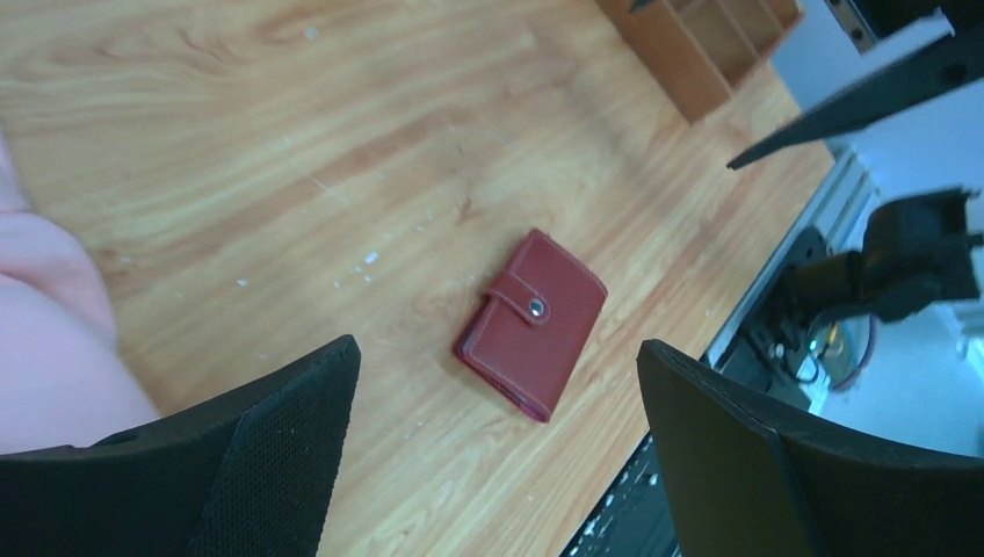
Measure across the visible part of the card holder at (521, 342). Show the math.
Real size ≈ 7.4 cm
Opposite edges: (484, 295), (582, 349)
Apparent size = √((582 − 484)² + (349 − 295)²) = 112 px
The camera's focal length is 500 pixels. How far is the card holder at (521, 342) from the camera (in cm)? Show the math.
Depth = focal length × real size / apparent size = 500 × 7.4 / 112 = 33.0 cm
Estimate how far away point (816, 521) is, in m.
0.066
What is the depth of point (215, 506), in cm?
7.6
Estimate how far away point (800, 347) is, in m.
0.470
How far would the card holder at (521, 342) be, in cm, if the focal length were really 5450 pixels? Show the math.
Depth = focal length × real size / apparent size = 5450 × 7.4 / 112 = 360.1 cm
